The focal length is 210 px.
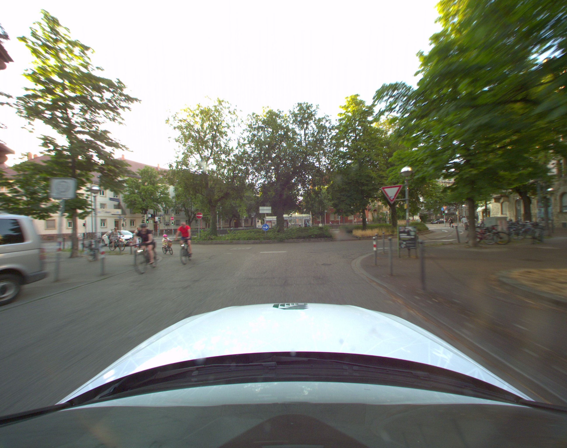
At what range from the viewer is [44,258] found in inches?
208

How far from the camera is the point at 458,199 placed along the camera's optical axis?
10503 mm

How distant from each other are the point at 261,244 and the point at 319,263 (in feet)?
31.0

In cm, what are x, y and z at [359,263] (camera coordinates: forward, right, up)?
(755, 255, -144)

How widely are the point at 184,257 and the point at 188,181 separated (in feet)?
42.8

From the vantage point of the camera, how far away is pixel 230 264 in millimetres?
8180

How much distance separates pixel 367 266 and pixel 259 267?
361 cm

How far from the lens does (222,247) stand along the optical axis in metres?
14.9

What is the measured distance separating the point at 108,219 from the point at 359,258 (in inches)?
2019

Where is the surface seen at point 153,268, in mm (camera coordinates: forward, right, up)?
(7964, -5034, -1705)

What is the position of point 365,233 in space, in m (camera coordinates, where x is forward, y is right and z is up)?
(18.76, 6.86, -0.95)

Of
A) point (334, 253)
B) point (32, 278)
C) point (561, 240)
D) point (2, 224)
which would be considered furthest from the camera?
point (561, 240)

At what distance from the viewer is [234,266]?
7.52 m

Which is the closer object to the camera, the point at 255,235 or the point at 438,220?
the point at 255,235

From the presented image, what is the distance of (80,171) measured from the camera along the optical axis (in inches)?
469

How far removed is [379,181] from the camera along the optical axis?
1866 cm

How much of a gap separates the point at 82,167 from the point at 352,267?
14.7 meters

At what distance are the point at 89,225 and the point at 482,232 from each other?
5353cm

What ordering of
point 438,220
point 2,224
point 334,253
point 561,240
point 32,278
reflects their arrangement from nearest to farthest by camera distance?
1. point 2,224
2. point 32,278
3. point 334,253
4. point 561,240
5. point 438,220

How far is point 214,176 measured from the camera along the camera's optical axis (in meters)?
16.9

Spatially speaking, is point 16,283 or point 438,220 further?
point 438,220

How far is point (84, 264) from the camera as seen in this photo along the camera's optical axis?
9.11 meters

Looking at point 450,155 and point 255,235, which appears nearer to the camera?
point 450,155
